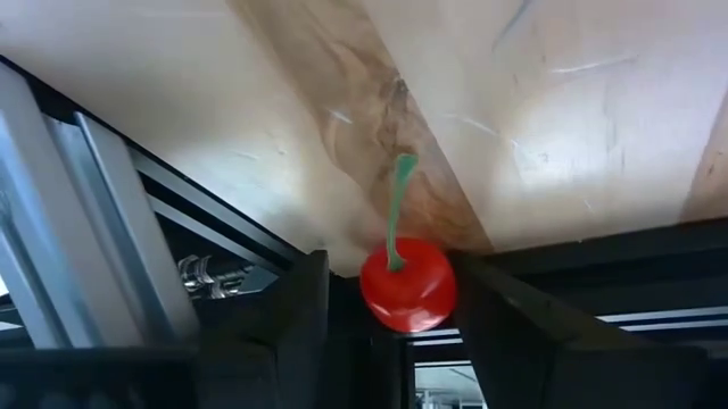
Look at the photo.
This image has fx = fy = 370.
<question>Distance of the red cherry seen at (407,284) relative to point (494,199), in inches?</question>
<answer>1.1 inches</answer>
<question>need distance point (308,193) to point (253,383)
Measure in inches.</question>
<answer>1.9 inches</answer>
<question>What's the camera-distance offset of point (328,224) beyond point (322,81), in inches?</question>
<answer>1.7 inches</answer>
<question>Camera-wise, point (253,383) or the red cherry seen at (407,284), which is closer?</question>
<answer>Point (253,383)</answer>
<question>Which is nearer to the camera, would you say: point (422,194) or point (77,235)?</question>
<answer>Point (77,235)</answer>
